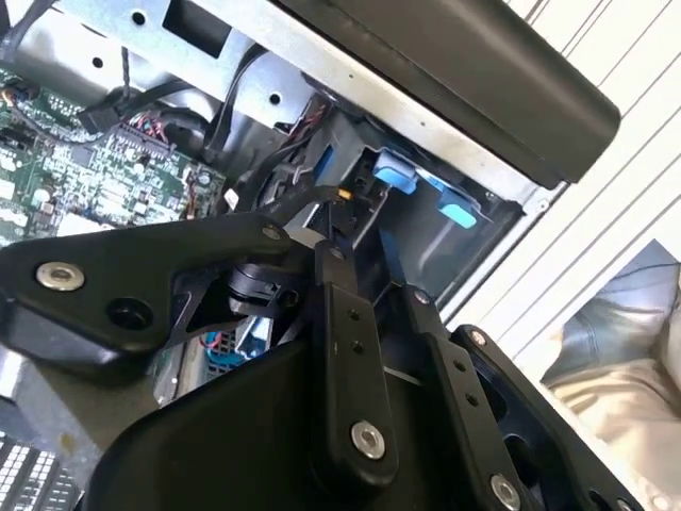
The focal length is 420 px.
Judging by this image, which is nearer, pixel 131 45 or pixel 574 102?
pixel 574 102

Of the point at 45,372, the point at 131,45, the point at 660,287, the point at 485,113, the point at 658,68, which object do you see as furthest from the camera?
the point at 660,287

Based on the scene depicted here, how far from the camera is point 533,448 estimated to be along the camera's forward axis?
0.299 ft

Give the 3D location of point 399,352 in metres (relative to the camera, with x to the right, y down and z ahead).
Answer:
(0.015, 0.025, 0.106)

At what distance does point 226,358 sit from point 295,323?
17.6cm

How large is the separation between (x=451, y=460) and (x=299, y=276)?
5.7 cm

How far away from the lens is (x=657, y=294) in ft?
2.059

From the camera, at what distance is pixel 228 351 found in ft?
0.868

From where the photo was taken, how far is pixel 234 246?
99 mm

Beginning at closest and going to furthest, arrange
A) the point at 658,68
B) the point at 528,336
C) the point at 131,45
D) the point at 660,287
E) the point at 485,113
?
1. the point at 485,113
2. the point at 131,45
3. the point at 658,68
4. the point at 528,336
5. the point at 660,287

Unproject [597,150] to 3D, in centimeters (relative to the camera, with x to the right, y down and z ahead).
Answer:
(9.3, -3.7, 15.0)

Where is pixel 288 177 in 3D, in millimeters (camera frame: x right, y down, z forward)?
(-24, -37, 200)

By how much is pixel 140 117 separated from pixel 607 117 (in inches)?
9.56

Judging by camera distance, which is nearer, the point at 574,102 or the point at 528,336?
the point at 574,102

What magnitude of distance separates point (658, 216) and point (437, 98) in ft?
1.254

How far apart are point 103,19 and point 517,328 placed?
43.8 centimetres

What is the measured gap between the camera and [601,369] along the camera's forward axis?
691 mm

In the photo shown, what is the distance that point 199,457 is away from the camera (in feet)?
0.189

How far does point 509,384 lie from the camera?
0.101m

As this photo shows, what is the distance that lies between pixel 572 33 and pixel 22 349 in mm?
358

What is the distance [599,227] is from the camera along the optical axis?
0.392 metres

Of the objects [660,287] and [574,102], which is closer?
[574,102]

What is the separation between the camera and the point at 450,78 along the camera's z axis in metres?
0.128
